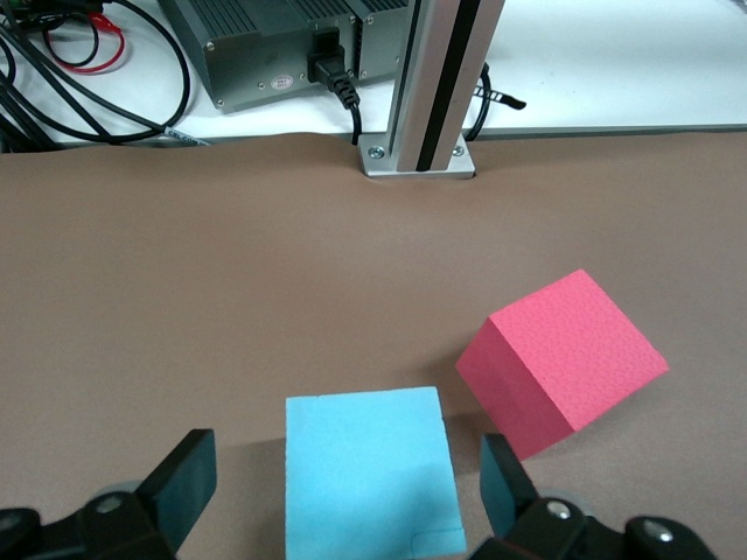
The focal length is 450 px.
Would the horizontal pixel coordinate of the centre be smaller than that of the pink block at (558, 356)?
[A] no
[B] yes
[B] yes
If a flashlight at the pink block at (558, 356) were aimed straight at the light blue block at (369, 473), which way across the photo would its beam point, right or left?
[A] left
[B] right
[A] left
